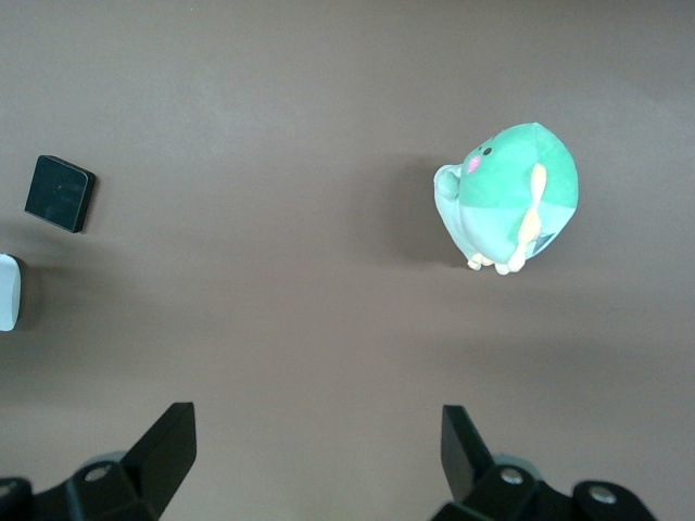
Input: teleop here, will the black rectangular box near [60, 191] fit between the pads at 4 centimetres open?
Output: No
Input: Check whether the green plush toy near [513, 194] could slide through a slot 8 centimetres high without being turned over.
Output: No
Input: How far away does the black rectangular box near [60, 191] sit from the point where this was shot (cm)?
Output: 55.2 centimetres
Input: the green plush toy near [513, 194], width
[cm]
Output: 11.0 centimetres
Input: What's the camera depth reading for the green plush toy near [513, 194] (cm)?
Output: 35.5 centimetres
